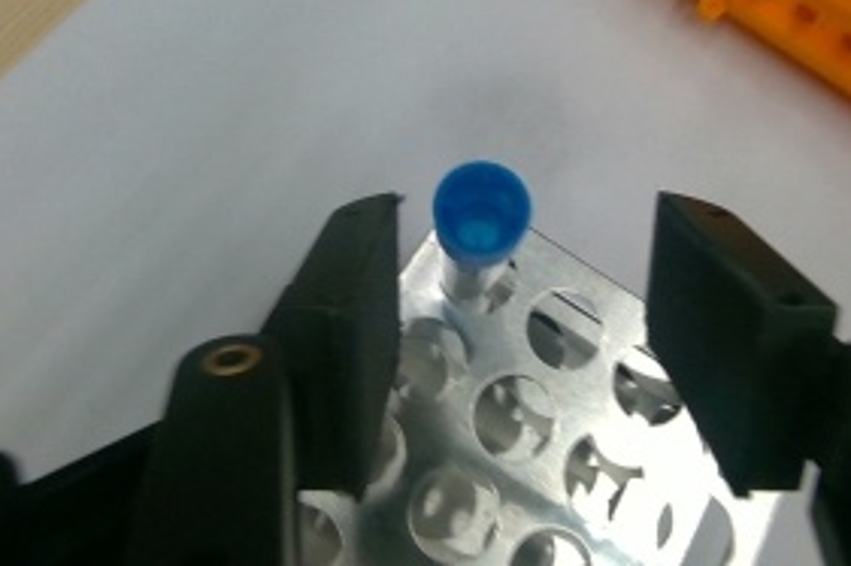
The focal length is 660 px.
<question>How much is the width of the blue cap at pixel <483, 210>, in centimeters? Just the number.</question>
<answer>1.6</answer>
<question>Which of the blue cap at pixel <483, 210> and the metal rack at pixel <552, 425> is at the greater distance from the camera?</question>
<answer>metal rack</answer>
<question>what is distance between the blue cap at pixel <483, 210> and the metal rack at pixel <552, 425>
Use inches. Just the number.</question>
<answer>2.5</answer>
